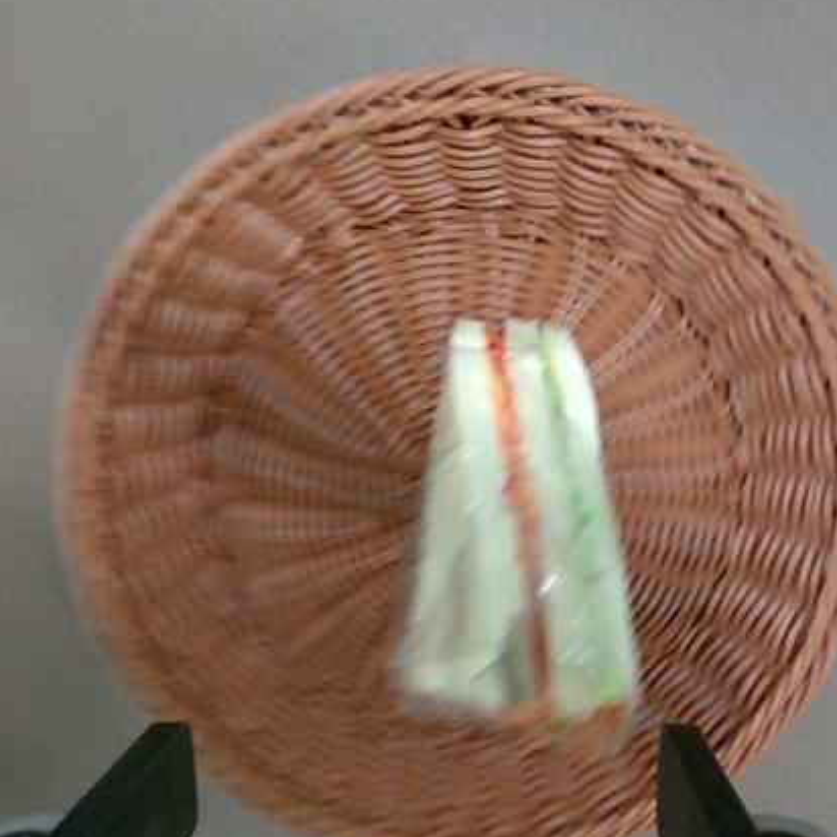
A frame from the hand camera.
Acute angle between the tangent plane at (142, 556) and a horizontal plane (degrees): 57
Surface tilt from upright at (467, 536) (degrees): 21
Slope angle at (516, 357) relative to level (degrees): 55
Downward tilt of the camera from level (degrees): 79
